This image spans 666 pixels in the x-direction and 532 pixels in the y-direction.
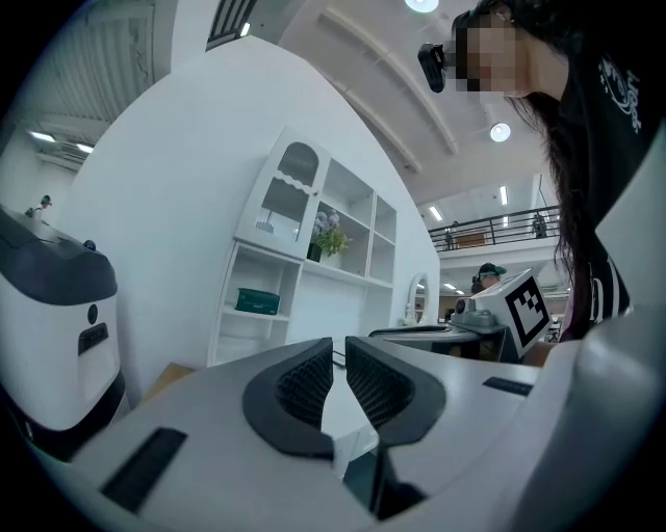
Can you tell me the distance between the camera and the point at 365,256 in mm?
936

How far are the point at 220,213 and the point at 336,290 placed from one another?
2.717 ft

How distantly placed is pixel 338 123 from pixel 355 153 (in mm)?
376

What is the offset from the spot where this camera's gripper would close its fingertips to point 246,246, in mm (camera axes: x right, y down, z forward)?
(-334, -117, 427)

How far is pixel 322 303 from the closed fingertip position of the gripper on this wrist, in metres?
0.900

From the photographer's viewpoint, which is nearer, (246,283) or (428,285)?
(246,283)

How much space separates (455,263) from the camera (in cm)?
350.8

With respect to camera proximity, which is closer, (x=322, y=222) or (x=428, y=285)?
(x=322, y=222)

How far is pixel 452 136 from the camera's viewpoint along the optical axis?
11.789ft

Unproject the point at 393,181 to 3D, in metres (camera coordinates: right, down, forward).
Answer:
(0.739, -1.026, 1.747)

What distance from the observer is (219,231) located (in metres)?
0.658

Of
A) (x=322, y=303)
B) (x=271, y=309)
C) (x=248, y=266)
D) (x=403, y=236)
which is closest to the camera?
(x=271, y=309)

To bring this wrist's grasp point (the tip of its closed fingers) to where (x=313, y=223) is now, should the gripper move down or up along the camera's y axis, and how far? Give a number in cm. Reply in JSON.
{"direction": "up", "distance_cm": 23.6}

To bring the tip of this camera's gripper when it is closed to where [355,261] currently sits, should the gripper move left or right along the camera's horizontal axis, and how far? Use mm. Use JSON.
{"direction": "right", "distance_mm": 126}

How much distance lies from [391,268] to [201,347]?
1210 mm

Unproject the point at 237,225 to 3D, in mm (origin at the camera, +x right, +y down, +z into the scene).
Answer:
(-348, -137, 508)

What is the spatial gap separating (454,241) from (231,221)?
5.508m

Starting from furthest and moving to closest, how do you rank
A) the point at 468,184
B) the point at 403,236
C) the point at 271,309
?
the point at 468,184
the point at 403,236
the point at 271,309

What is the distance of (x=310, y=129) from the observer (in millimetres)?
1039

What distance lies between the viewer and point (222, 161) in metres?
0.665

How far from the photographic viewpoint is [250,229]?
0.534m

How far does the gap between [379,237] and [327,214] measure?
426mm

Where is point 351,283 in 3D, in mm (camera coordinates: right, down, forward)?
(122, 138, 1111)

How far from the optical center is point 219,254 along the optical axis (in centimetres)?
65.4

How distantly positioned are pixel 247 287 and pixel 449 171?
665.1 cm

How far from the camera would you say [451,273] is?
3.994m

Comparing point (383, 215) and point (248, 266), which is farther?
point (383, 215)
